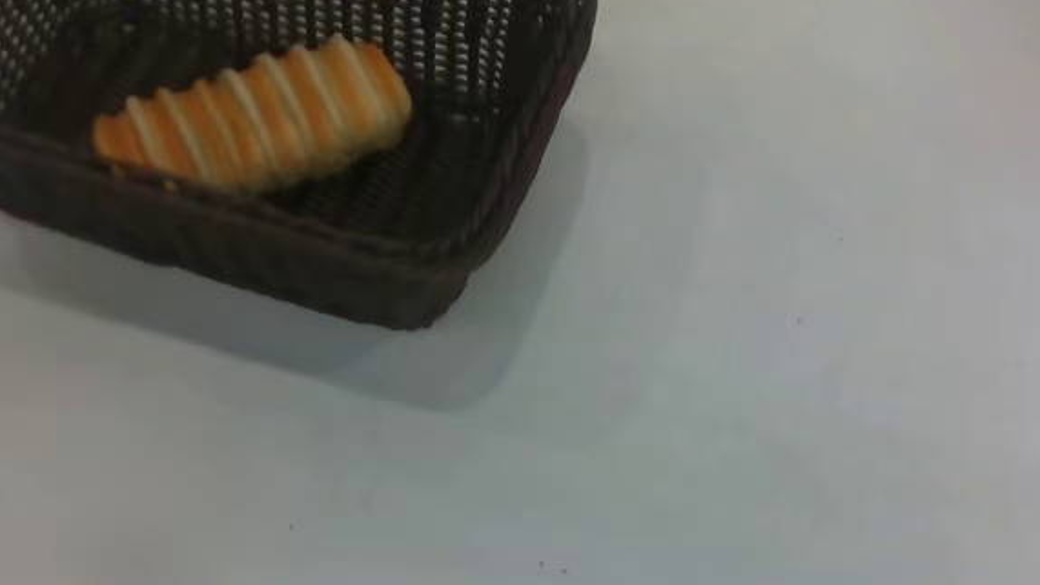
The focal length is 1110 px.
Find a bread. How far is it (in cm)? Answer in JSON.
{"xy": [250, 117], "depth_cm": 49.5}
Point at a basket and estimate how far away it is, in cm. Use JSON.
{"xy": [532, 150], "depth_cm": 46.0}
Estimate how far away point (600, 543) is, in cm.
46.3
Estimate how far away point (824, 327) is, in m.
0.53
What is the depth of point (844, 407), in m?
0.50
